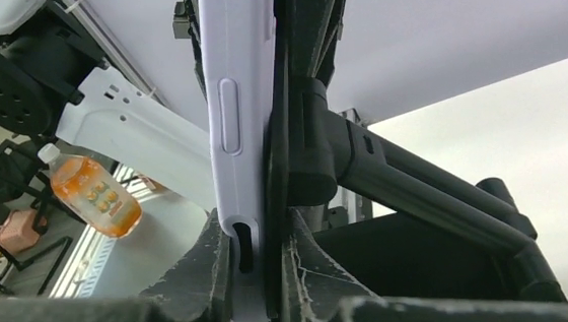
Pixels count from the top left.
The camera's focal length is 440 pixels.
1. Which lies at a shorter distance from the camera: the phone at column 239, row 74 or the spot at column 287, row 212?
Going with the phone at column 239, row 74.
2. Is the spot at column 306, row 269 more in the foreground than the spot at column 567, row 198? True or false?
True.
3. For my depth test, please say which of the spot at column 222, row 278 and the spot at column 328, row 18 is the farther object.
The spot at column 328, row 18 is the farther one.
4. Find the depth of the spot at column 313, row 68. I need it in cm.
Roughly 15 centimeters from the viewpoint.
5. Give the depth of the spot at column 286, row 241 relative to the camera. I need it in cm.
I'd say 11 centimeters.
